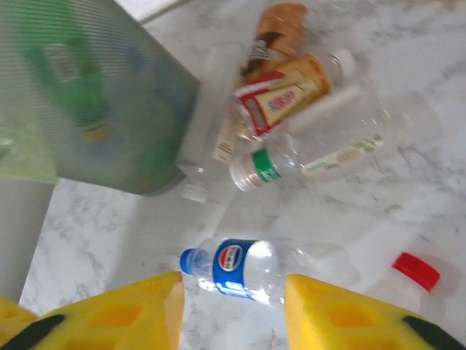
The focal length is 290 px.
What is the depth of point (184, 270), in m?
0.32
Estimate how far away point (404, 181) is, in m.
0.26
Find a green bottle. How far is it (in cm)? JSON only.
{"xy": [54, 44], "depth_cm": 24.1}
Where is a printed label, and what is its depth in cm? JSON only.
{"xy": [230, 255], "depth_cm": 27.3}
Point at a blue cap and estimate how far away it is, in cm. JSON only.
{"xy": [183, 260], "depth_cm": 32.3}
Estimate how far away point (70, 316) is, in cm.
6.3
